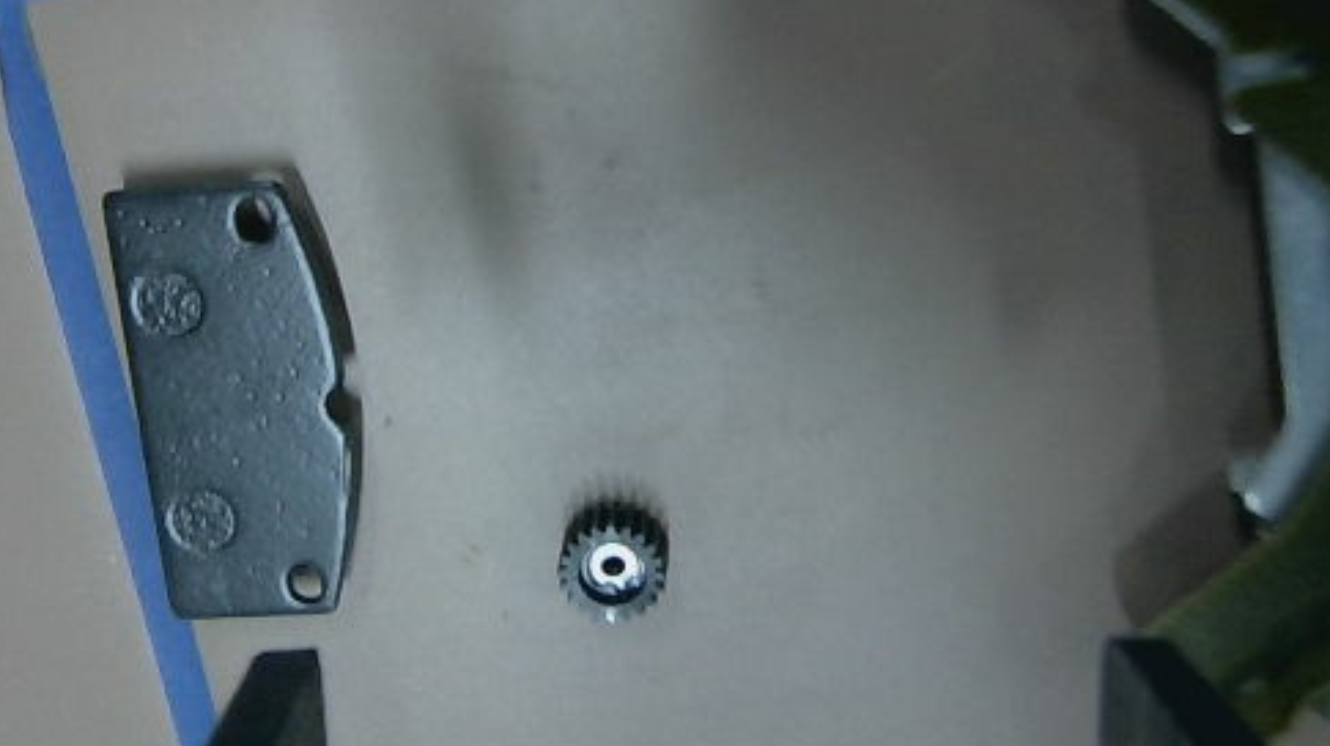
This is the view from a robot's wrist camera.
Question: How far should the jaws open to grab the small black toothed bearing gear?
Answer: 0.8 inches

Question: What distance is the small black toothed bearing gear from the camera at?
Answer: 9.8 inches

